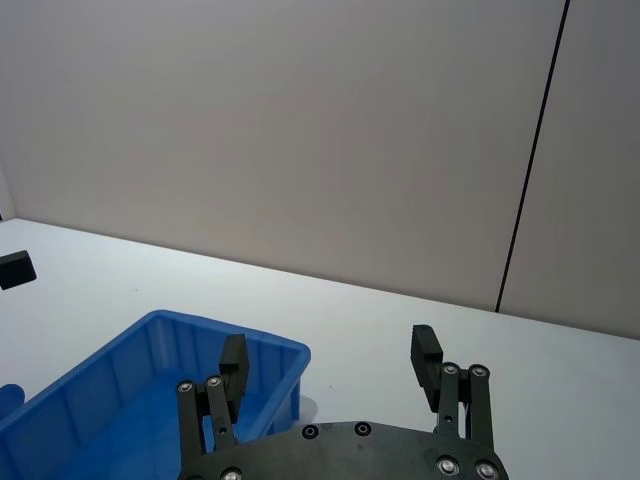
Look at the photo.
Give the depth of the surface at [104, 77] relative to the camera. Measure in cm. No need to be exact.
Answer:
Somewhere near 63cm.
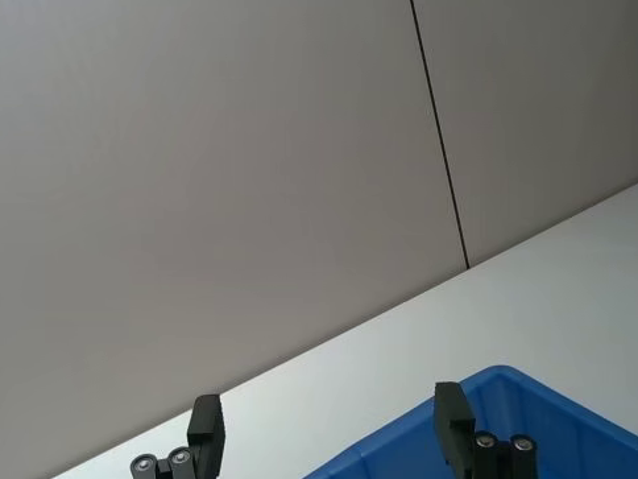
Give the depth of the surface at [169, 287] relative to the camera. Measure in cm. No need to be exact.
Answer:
Somewhere near 52cm.
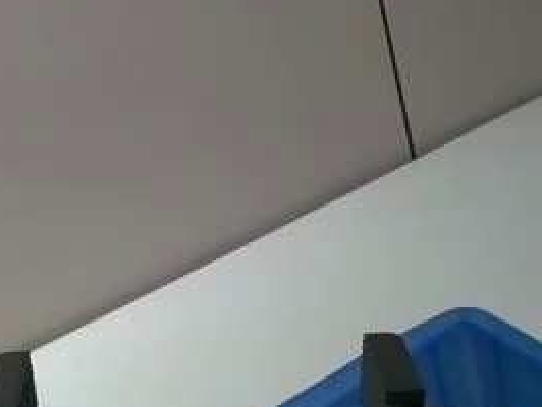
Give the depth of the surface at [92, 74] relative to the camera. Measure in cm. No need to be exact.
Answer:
Somewhere near 55cm.
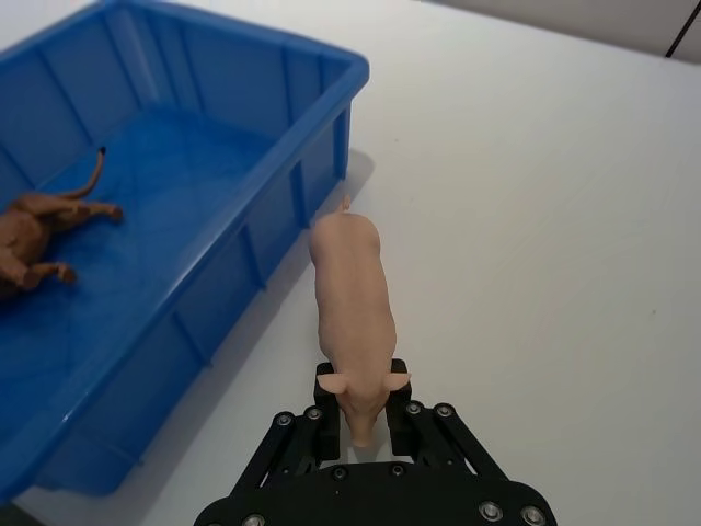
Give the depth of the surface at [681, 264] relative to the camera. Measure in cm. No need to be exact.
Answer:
Somewhere near 25cm.
